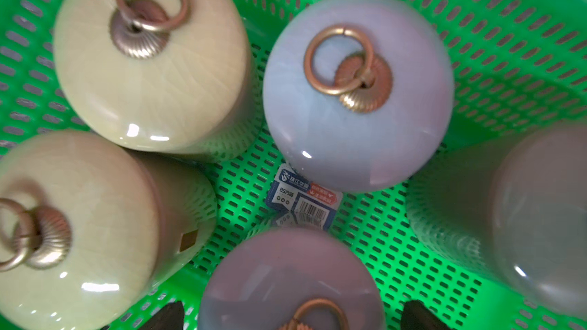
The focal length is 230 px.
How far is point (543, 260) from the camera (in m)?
0.094
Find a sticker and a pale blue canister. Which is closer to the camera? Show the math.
Sticker: at (301, 197), depth ≈ 18.2 cm
Pale blue canister: at (267, 268), depth ≈ 9.2 cm
Depths: 9.2 < 18.2
Closer to the camera: pale blue canister
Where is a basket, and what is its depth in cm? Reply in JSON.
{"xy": [427, 268], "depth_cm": 18.2}
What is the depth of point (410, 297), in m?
0.183
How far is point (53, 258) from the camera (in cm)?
8.5
